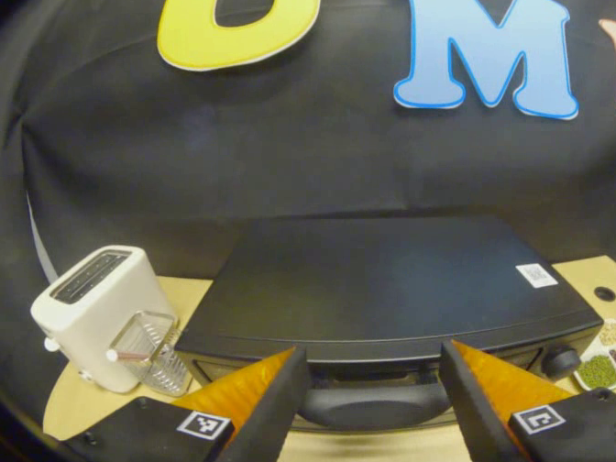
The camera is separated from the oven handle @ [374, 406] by 13.6 cm.
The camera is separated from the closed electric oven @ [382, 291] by 22.9 cm.
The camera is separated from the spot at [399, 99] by 37.6 cm.
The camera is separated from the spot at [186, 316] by 48.8 cm.
